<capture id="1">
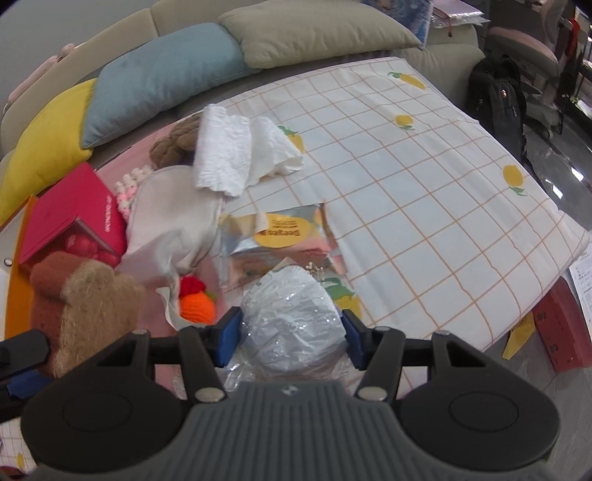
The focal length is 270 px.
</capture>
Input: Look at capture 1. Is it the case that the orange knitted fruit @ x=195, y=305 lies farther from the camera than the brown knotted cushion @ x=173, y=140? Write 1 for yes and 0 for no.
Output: 0
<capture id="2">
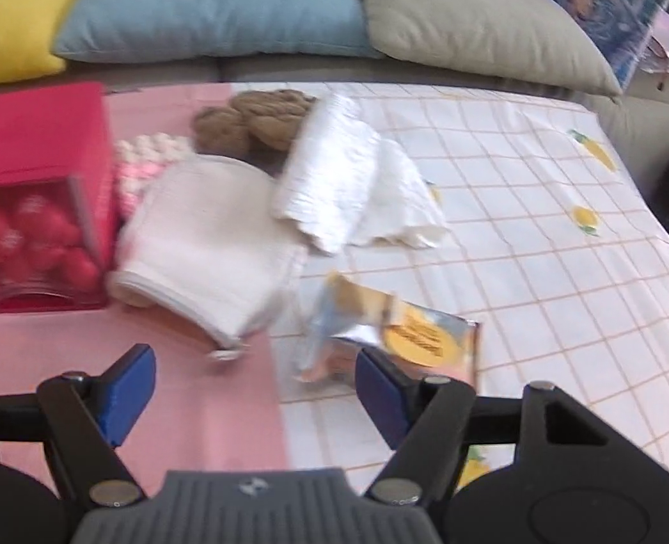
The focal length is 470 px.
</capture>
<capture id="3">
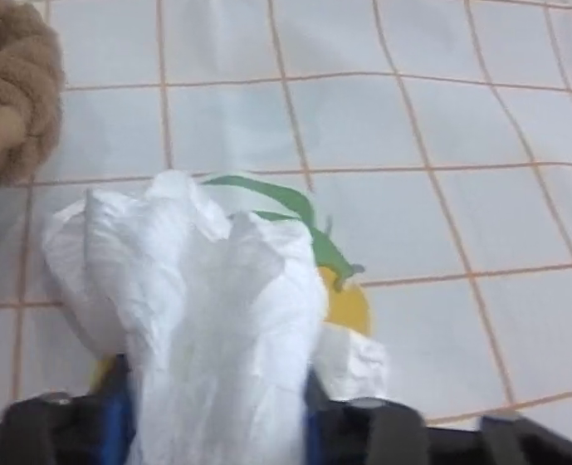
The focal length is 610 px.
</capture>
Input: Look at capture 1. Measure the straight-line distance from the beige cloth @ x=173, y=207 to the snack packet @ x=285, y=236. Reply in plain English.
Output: Between the beige cloth @ x=173, y=207 and the snack packet @ x=285, y=236, the distance is 16.2 cm.
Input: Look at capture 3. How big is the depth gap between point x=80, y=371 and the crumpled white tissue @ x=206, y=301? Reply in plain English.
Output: The depth of point x=80, y=371 minus the depth of the crumpled white tissue @ x=206, y=301 comes out to 4.4 cm.
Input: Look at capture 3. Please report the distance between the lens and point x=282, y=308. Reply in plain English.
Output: The distance from the camera to point x=282, y=308 is 11.8 cm.
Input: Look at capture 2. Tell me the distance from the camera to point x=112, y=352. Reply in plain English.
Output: Point x=112, y=352 appears at a camera distance of 28.3 cm.
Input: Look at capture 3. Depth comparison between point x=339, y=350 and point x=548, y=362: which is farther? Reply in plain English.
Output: Seen from the camera, of point x=339, y=350 and point x=548, y=362 the further one is point x=548, y=362.
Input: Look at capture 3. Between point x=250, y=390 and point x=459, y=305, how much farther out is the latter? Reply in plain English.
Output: The distance from the camera to point x=459, y=305 exceeds that to point x=250, y=390 by 8.6 cm.
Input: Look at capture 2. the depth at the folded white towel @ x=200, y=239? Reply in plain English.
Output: Relative to the camera, the folded white towel @ x=200, y=239 sits at a depth of 32.9 cm.
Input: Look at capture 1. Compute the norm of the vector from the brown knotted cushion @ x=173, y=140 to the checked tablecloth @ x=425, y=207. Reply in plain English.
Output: The brown knotted cushion @ x=173, y=140 and the checked tablecloth @ x=425, y=207 sit about 35.2 cm from each other.
